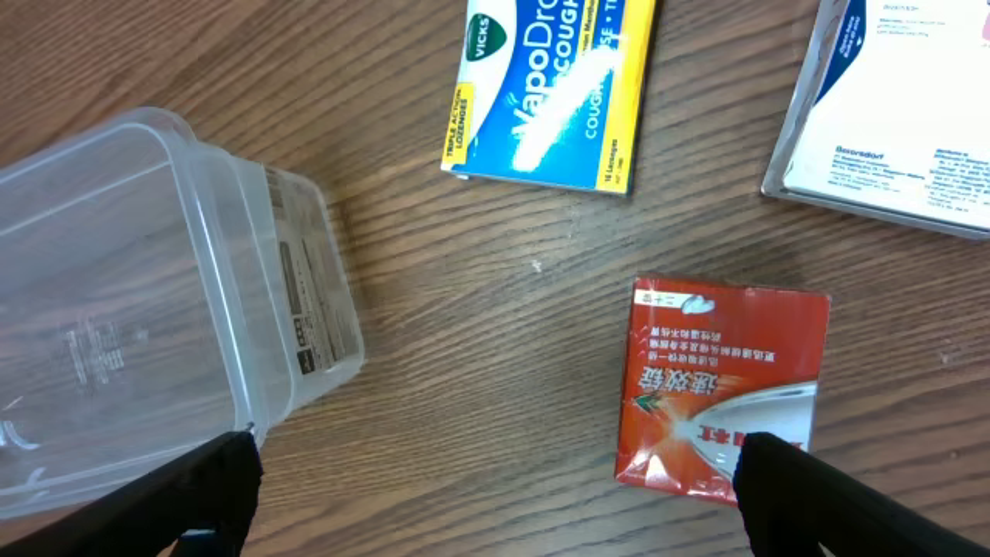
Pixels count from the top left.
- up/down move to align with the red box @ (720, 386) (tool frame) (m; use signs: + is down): 0.049
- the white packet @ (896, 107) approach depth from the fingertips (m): 0.105
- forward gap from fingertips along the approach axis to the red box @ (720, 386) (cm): 8.9
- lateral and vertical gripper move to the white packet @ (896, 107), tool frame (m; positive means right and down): (0.136, -0.053)
